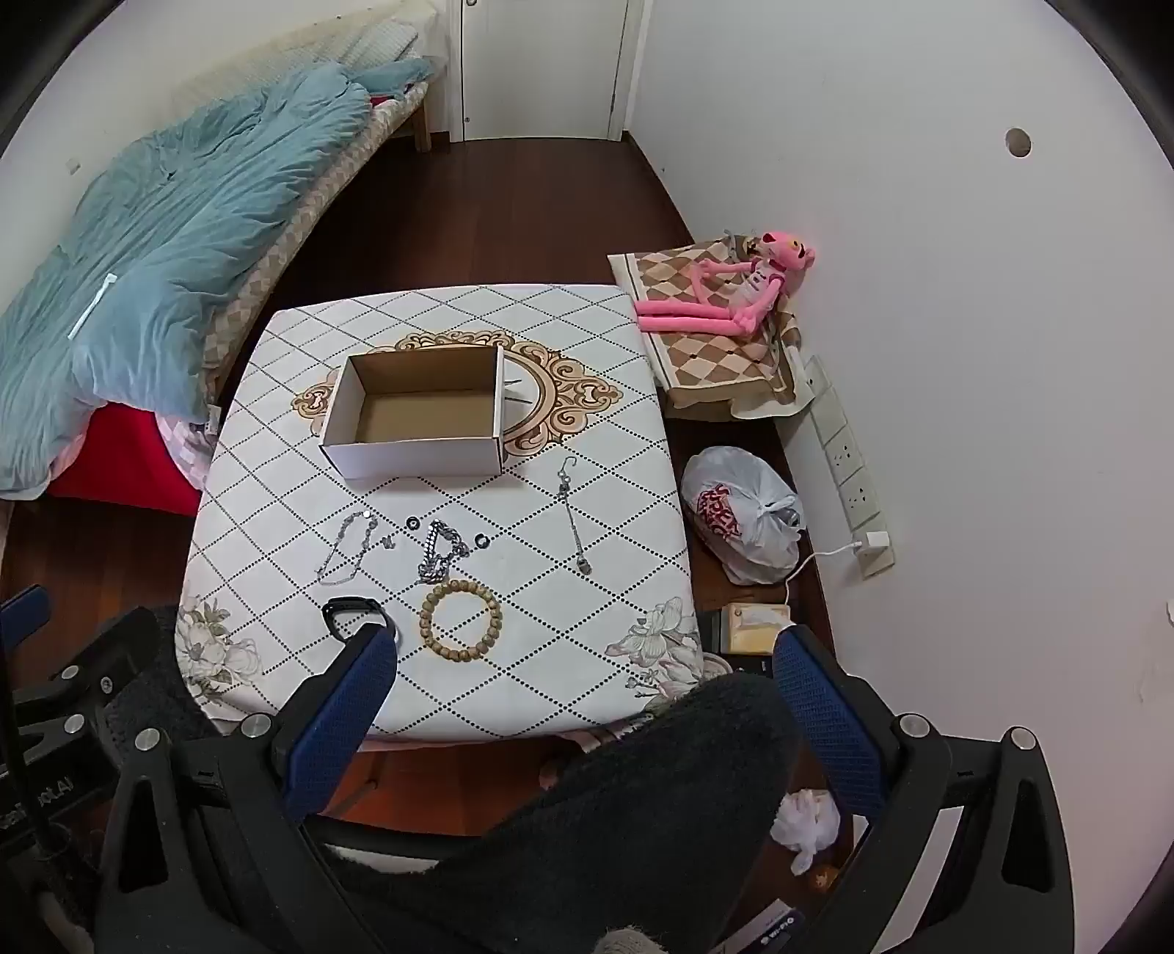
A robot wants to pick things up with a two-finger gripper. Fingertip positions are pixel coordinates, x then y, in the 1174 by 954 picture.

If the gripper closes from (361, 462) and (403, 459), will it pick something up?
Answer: No

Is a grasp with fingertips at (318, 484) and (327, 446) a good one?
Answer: No

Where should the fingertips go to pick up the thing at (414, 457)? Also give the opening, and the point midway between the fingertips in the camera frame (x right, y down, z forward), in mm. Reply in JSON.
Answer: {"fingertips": [[478, 393], [523, 391]], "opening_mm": 48, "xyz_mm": [-86, -112, 462]}

